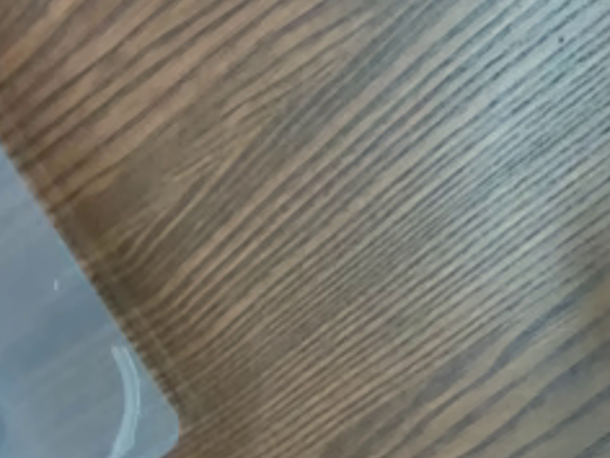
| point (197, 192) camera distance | 275 millimeters |
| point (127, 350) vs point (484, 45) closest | Point (484, 45) |
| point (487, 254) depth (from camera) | 235 millimeters |
